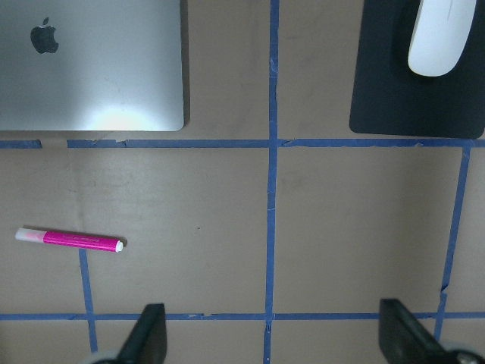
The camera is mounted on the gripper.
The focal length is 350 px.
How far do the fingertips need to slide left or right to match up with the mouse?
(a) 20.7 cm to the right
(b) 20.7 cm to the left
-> (a) 20.7 cm to the right
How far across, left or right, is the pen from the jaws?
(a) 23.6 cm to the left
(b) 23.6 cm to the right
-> (a) 23.6 cm to the left
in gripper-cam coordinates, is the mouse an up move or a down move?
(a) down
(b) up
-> (b) up
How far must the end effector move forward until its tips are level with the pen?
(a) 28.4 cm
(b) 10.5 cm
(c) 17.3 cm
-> (a) 28.4 cm
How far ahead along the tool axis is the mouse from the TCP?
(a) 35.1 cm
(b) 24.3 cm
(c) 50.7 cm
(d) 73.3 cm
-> (b) 24.3 cm
